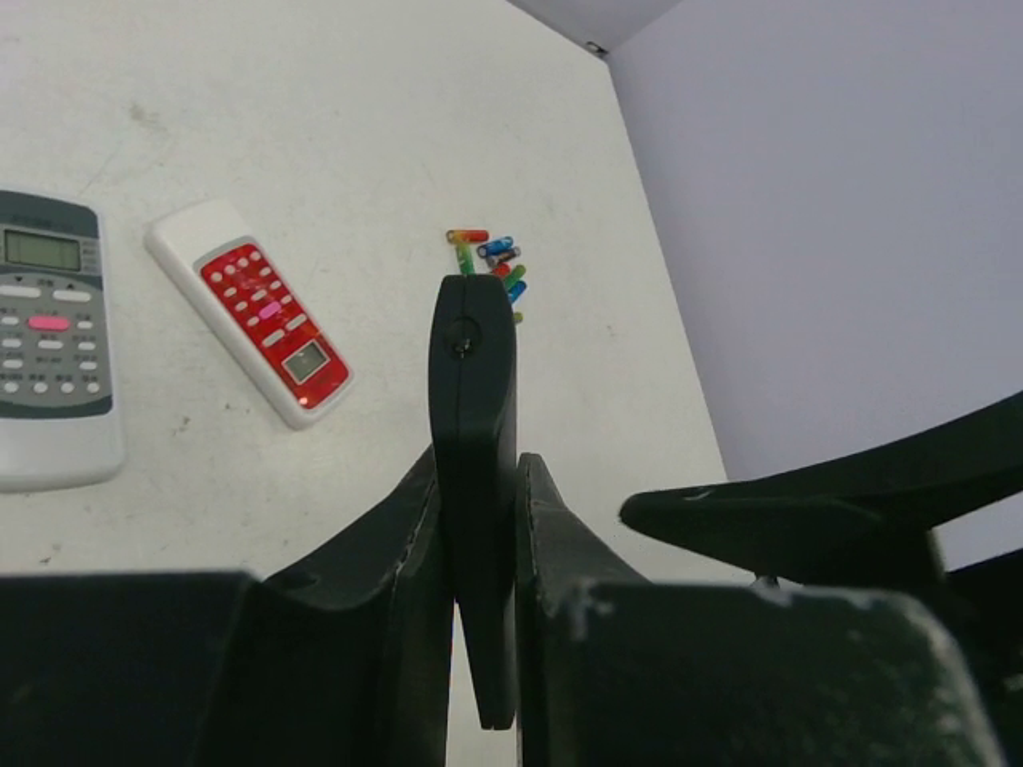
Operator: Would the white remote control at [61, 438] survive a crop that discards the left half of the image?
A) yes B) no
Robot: B
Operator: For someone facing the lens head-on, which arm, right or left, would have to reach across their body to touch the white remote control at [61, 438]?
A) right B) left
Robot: B
